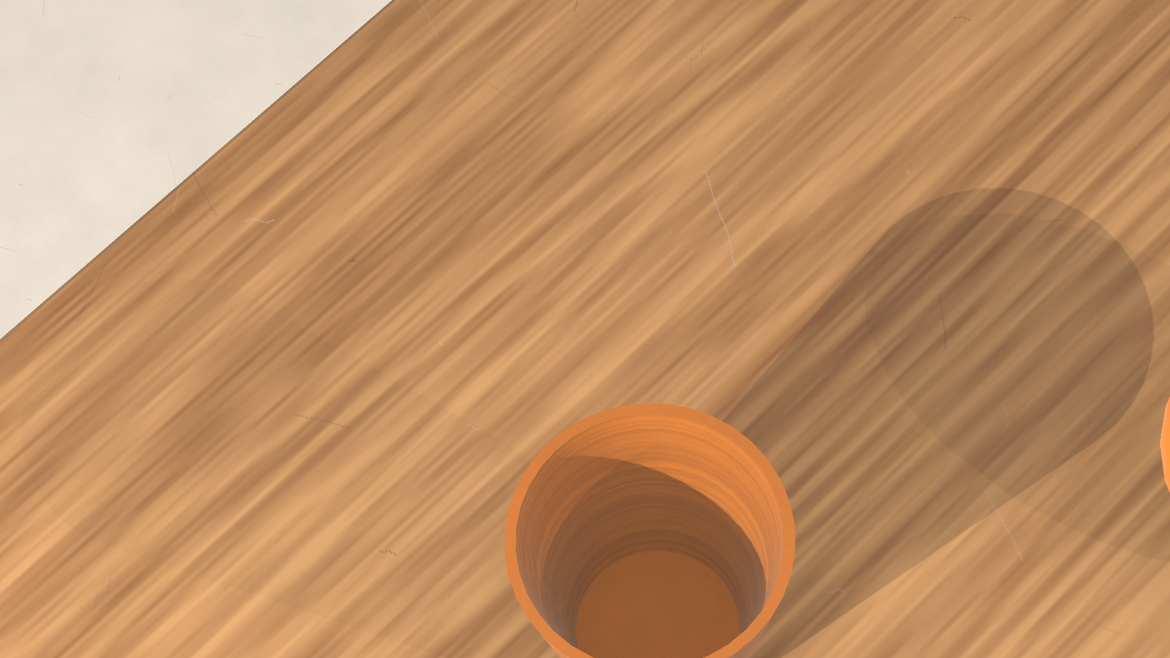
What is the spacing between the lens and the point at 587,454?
2.445 ft

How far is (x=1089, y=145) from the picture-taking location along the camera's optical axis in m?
0.855

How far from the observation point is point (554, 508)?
75.2 cm

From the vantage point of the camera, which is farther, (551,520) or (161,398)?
(161,398)

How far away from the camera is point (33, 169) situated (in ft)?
5.195

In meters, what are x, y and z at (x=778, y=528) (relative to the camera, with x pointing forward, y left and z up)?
(0.727, -0.051, -0.053)

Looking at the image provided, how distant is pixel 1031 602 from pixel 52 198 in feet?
2.966

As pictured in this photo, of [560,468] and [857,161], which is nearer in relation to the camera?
[560,468]

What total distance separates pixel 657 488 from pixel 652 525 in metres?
0.023

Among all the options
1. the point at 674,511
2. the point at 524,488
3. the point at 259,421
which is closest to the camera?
the point at 524,488

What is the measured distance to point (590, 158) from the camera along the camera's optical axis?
0.862 meters

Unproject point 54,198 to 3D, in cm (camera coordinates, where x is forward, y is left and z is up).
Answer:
(157.6, 30.4, 7.5)

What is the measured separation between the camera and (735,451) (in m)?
0.735

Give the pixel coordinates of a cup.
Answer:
(650, 537)

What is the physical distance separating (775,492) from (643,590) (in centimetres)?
9.0

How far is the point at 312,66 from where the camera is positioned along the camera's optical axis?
5.251 feet

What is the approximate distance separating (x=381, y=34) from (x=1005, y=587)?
0.266 m

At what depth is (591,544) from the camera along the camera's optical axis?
30.96 inches
